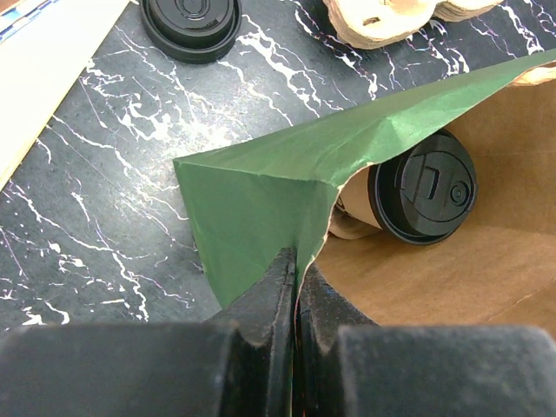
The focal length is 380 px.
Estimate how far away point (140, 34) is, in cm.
33.6
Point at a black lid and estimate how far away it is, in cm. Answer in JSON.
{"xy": [192, 26], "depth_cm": 32.1}
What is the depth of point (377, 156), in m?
0.109
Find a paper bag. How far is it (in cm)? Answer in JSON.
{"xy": [555, 261], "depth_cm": 22.3}
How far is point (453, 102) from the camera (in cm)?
11.6
